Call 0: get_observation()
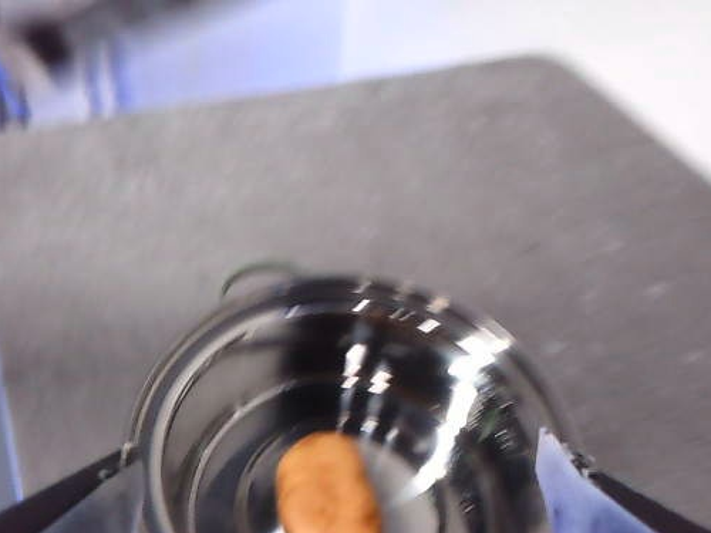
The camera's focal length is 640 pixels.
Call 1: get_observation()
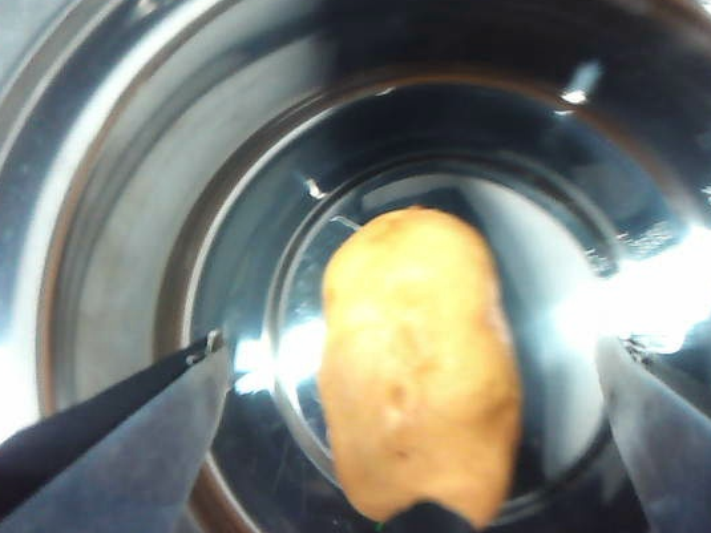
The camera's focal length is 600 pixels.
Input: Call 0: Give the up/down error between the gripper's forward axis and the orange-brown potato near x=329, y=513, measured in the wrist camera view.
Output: Down: 16.6 centimeters.
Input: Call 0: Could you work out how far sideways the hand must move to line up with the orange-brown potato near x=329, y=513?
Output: Left: 1.0 centimeters.
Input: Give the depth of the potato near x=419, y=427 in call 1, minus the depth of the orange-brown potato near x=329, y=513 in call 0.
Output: -28.8 centimeters.
